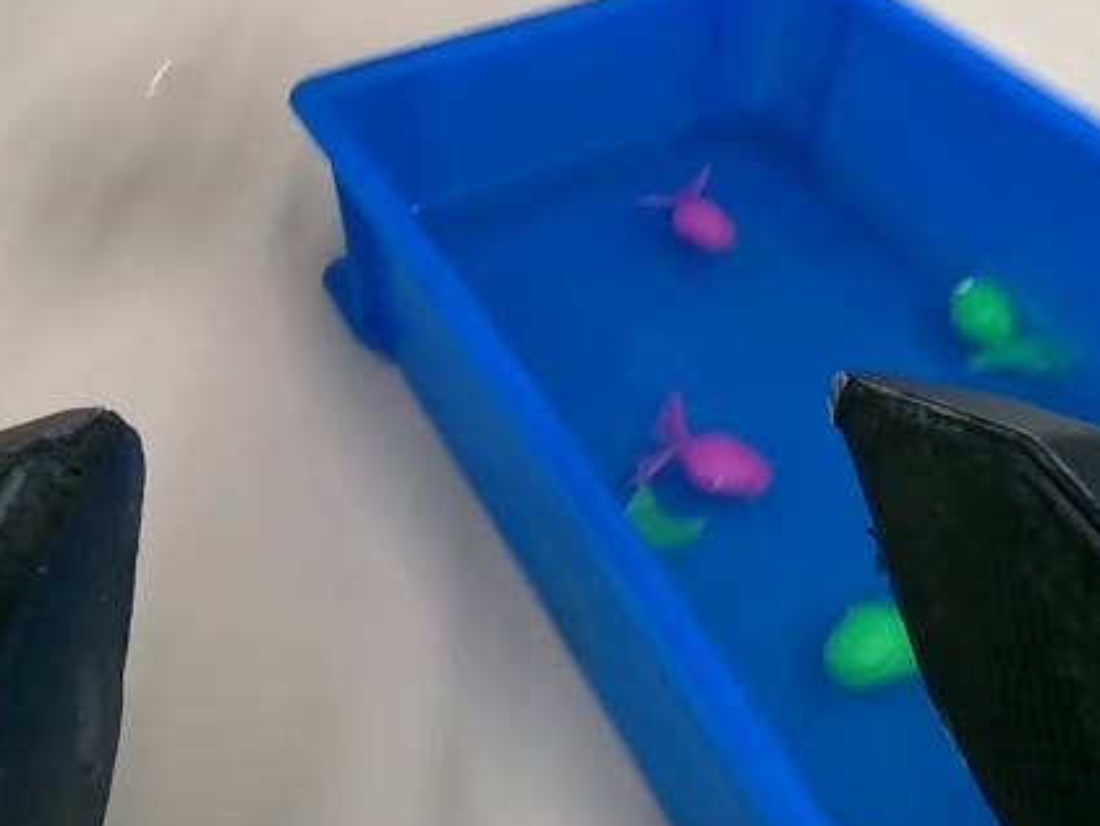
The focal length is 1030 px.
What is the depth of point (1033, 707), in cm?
7.0
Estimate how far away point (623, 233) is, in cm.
35.3
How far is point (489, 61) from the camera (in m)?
0.329
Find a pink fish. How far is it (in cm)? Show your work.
Position in the image: (714, 458)
Edges: (654, 436), (761, 490)
Size in the image = sqrt((761 - 654)^2 + (490 - 436)^2) = 120 px
Physical size ≈ 3.4 cm
Depth = focal length * physical size / size in the image = 1030 * 3.4 / 120 = 29.2 cm
